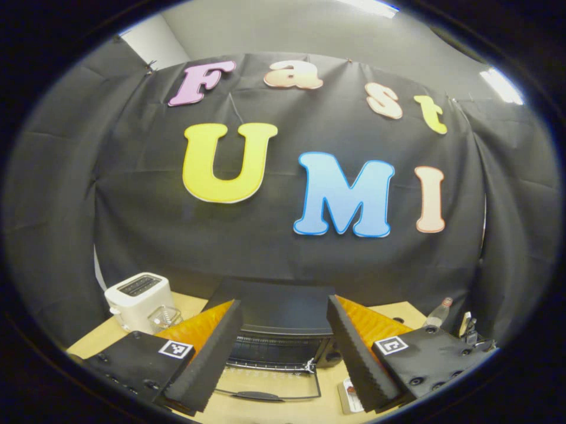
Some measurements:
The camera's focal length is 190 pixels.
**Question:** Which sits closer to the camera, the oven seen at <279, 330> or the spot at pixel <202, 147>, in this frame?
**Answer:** The oven seen at <279, 330>

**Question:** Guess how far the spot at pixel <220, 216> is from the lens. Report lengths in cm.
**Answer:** 61.6 cm

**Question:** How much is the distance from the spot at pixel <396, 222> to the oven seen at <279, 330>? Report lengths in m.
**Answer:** 0.578 m

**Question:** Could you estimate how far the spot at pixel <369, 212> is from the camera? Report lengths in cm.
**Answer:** 61.8 cm

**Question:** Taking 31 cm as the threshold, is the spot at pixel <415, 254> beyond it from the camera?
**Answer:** Yes

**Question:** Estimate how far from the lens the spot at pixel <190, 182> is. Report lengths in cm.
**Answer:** 60.5 cm

